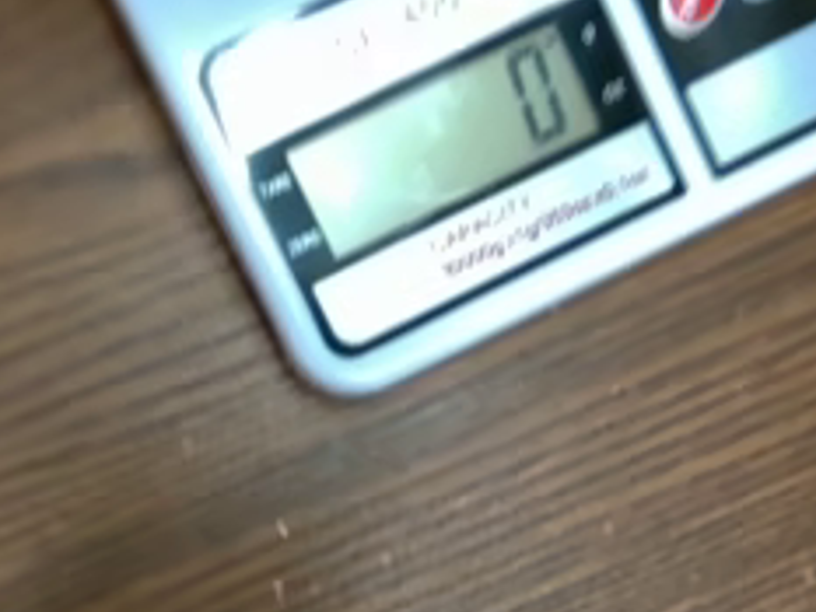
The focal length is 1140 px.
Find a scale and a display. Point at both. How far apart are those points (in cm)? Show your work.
Scale: at (516, 36), depth: about 19.1 cm
Display: at (499, 110), depth: about 19.2 cm
Offset in the image plane: about 1.3 cm
Depth offset = 19.2 - 19.1 = 0.1 cm
Straight-line distance = sqrt(offset in the image plane^2 + depth offset^2) = sqrt(1.3^2 + 0.1^2) = 1.3 cm
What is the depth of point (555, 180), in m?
0.19
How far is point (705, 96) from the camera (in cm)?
19.5
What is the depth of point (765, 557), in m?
0.21
